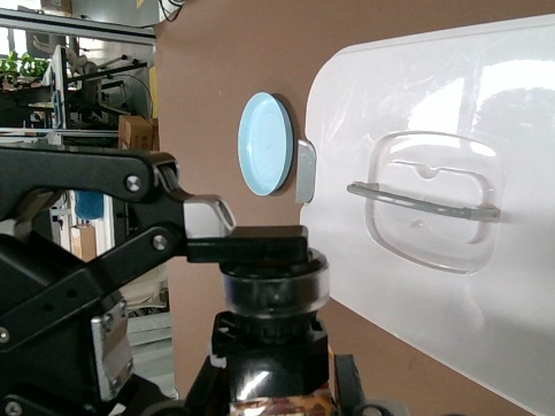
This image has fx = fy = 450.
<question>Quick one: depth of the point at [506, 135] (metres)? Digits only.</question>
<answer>0.266</answer>
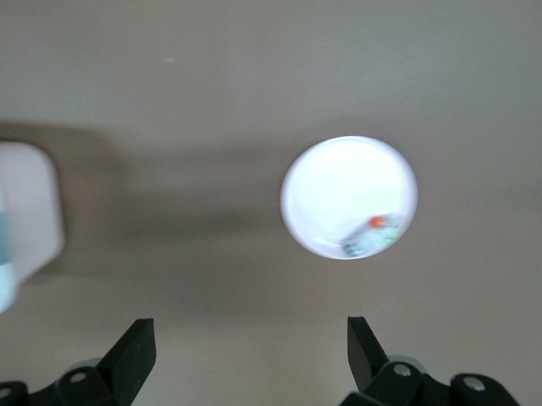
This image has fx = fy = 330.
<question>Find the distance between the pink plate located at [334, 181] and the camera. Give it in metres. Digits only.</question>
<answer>0.481</answer>
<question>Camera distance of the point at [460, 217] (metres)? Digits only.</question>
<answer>0.485</answer>
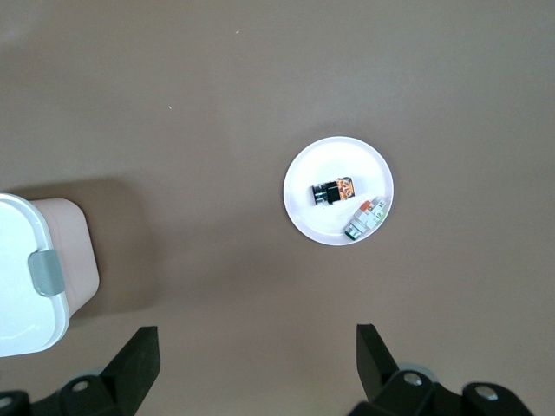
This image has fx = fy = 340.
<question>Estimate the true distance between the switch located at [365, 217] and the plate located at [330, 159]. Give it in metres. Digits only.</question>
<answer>0.113</answer>
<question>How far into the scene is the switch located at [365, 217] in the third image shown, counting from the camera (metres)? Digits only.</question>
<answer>0.554</answer>
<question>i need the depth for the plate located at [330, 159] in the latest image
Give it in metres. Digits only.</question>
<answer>0.570</answer>
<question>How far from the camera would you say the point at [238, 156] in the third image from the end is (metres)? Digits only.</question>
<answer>0.953</answer>
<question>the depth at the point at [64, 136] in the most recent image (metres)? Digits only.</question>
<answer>0.589</answer>
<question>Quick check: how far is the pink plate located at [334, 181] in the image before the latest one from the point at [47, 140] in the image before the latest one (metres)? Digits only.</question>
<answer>0.443</answer>
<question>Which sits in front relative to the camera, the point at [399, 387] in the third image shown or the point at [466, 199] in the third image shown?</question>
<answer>point at [399, 387] in the third image shown</answer>
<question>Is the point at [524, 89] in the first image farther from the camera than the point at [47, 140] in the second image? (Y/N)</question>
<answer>N</answer>
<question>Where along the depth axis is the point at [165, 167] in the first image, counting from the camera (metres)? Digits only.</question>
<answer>0.186</answer>
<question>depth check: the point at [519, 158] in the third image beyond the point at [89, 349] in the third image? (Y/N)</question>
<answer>N</answer>
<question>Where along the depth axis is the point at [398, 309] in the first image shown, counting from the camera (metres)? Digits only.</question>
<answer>0.357</answer>
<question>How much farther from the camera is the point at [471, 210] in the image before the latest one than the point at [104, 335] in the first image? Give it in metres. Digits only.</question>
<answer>0.282</answer>
